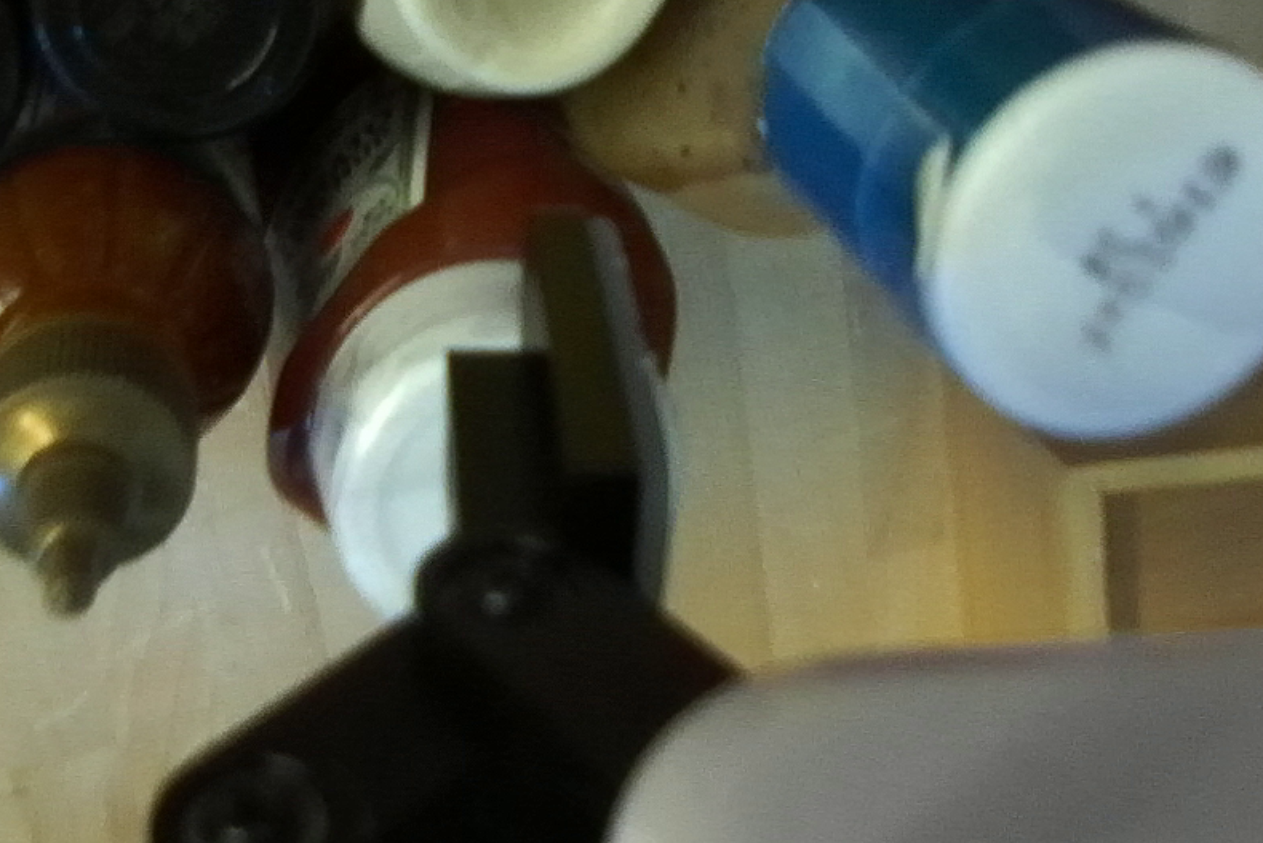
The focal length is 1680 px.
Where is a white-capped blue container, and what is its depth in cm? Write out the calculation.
Pixel: (1060, 168)
Edge pixels: (948, 358), (1121, 1)
Apparent size = sqrt((1121 - 948)^2 + (358 - 1)^2) = 397 px
Real size ≈ 3.9 cm
Depth = focal length * real size / apparent size = 1680 * 3.9 / 397 = 16.5 cm
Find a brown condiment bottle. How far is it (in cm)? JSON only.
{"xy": [90, 282], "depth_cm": 24.3}
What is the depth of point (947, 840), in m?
0.081
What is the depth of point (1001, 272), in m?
0.165
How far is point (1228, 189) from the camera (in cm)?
16.3
